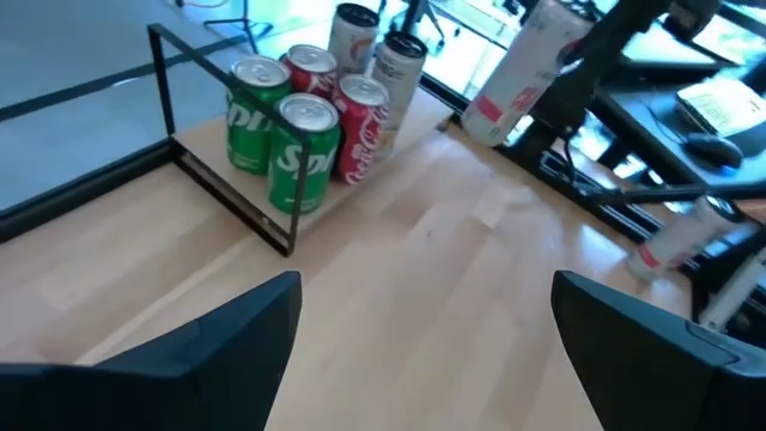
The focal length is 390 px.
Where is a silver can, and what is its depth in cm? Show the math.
Pixel: (354, 19)
Endpoints: (330, 39), (371, 47)
Apparent size = √((371 - 330)² + (47 - 39)²) = 42 px
Real size ≈ 4.8 cm
Depth = focal length · real size / apparent size = 390 · 4.8 / 42 = 44.6 cm
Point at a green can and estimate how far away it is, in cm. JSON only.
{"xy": [259, 71], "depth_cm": 38.2}
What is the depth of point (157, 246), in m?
0.415
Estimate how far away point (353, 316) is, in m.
0.432
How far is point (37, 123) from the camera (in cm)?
145.5
